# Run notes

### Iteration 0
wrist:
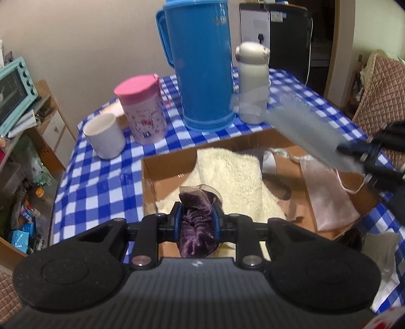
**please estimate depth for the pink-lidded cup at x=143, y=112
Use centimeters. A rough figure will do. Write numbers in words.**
Thirty-six centimetres.

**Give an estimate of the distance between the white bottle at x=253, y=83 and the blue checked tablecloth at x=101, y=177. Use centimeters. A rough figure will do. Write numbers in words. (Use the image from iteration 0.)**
Thirty-eight centimetres.

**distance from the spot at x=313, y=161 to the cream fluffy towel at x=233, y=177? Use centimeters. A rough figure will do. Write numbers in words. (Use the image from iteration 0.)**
Eighteen centimetres.


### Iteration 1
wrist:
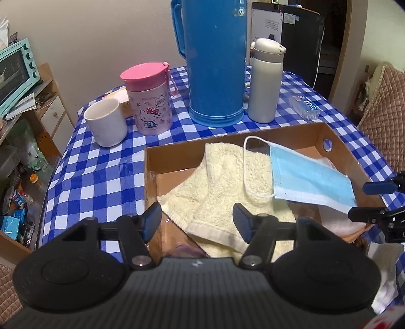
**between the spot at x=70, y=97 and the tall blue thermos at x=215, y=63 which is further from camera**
The spot at x=70, y=97.

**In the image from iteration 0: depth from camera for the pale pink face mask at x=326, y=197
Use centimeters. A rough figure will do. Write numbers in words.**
Twenty-five centimetres.

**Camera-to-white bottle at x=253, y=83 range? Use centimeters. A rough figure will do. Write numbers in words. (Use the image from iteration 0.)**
Thirty-six centimetres.

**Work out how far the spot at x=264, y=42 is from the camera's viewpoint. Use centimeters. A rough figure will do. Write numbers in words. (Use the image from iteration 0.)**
Seventy-six centimetres.

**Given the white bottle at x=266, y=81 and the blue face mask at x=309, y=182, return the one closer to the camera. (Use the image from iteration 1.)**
The blue face mask.

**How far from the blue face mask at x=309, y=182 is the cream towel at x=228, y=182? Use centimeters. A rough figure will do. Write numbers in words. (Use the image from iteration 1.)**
Eleven centimetres.

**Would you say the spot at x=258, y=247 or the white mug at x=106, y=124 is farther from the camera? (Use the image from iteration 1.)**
The white mug at x=106, y=124.

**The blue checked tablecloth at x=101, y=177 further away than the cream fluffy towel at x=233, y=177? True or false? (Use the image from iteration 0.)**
True.

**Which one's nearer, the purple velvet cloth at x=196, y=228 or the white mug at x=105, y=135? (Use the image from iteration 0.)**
The purple velvet cloth.

